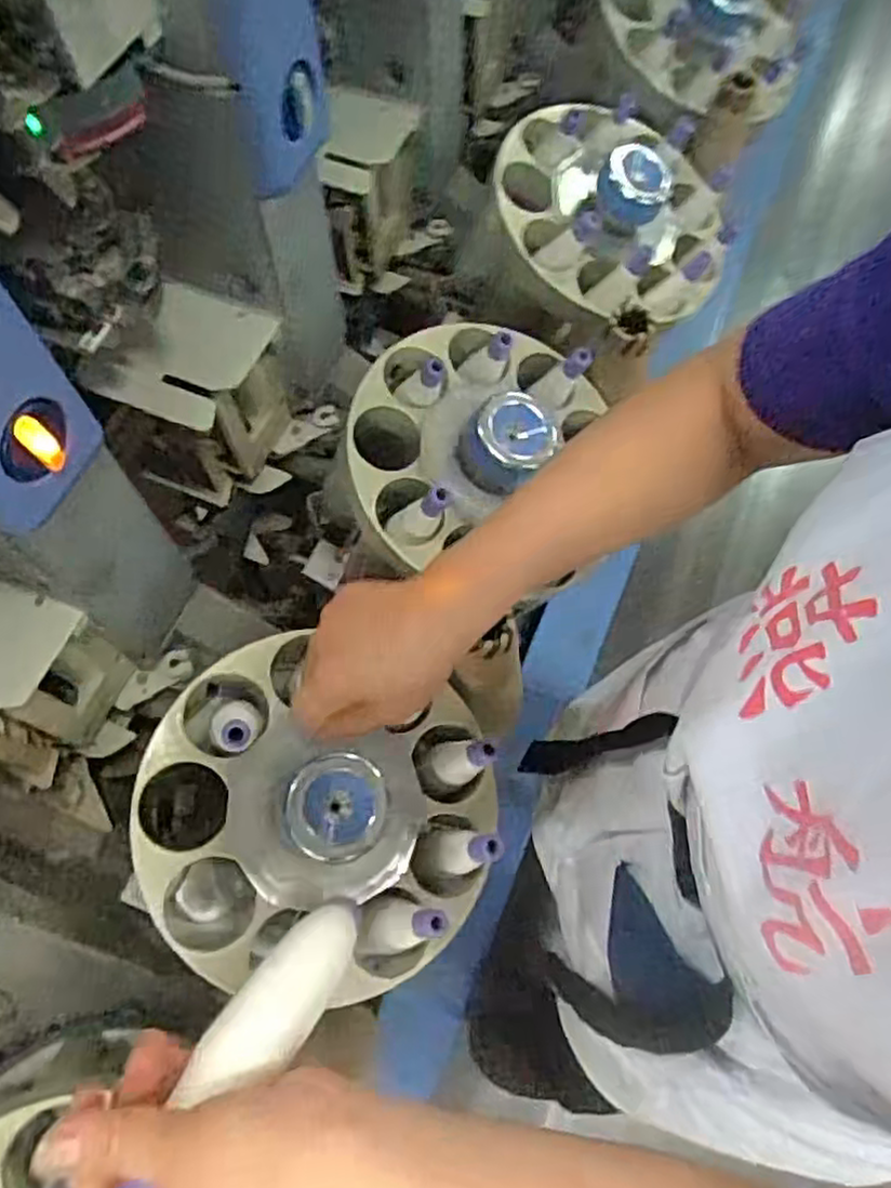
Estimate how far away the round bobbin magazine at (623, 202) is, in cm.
76.6
